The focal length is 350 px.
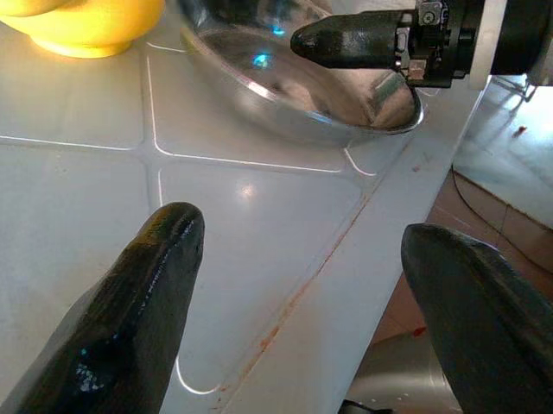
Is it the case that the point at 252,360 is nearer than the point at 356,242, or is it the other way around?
the point at 252,360

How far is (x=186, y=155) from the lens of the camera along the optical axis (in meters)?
0.171

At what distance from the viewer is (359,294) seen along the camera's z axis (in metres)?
0.143

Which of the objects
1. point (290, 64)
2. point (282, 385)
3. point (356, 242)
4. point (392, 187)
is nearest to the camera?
point (282, 385)

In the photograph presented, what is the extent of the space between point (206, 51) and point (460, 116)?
0.639 ft

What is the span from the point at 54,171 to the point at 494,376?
0.165 m

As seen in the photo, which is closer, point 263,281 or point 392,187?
point 263,281

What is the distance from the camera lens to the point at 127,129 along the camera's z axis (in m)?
0.174

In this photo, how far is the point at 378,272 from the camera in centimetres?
15.2

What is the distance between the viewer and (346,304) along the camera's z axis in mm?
138

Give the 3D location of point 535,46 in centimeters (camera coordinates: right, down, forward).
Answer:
(13.4, -8.3, 18.3)

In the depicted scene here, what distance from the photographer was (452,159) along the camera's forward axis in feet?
0.734

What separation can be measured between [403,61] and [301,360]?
179mm

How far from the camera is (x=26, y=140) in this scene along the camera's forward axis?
0.509 ft

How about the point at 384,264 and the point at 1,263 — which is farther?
the point at 384,264

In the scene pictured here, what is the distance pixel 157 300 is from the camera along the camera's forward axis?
66 millimetres

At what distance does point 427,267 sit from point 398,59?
16.2cm

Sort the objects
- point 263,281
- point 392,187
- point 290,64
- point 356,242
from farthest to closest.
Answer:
point 290,64, point 392,187, point 356,242, point 263,281

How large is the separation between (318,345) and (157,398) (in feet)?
0.220

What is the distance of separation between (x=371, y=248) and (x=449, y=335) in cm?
8.4

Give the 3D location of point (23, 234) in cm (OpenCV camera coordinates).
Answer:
(-9.2, 1.1, 12.6)

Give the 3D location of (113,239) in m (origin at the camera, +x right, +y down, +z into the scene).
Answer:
(-0.063, 0.013, 0.133)

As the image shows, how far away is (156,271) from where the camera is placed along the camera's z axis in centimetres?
6.8
